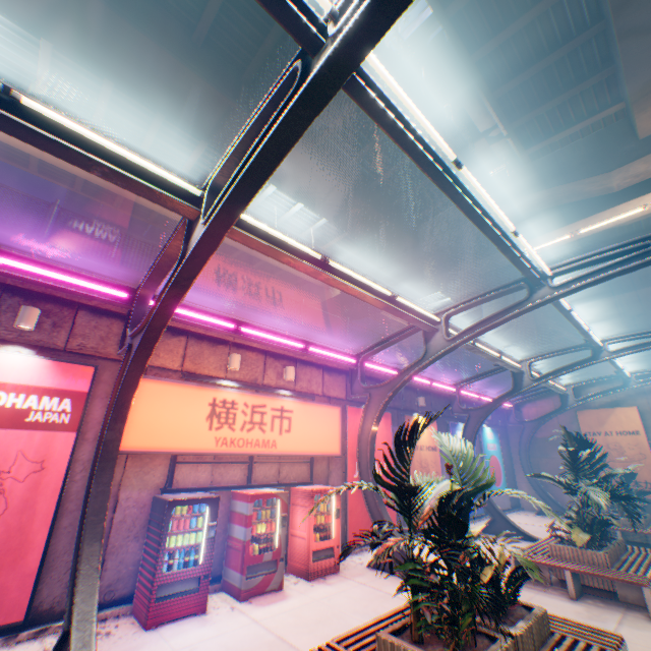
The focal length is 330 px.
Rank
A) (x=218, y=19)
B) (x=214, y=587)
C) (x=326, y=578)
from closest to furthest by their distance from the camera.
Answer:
(x=214, y=587) → (x=326, y=578) → (x=218, y=19)

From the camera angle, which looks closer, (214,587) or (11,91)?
(11,91)

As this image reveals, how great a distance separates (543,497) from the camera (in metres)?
18.1

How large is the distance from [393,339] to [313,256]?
4.87 metres

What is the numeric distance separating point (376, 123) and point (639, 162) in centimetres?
1377

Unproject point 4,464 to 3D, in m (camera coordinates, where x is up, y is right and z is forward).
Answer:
(-2.42, -5.59, 5.67)

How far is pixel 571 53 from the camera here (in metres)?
10.9

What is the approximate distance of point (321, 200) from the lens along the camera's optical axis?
49.6 ft

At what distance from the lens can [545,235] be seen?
48.9ft

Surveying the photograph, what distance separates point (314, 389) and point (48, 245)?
797 cm

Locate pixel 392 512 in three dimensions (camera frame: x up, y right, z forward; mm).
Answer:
(-6881, 2456, 12000)

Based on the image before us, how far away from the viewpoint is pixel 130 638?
5445mm

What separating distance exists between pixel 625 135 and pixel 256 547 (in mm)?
18347

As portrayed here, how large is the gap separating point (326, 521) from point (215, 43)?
1530cm

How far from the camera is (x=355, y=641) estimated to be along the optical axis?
14.4ft

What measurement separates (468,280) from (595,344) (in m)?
9.06

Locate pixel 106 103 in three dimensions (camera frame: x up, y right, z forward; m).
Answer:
(8.40, -8.28, 12.30)

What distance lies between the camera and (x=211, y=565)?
6.64 m

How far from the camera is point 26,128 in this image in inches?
149

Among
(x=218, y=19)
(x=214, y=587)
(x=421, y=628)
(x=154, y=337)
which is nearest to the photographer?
(x=421, y=628)

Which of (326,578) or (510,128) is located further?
(510,128)

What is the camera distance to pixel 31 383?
6.17 metres
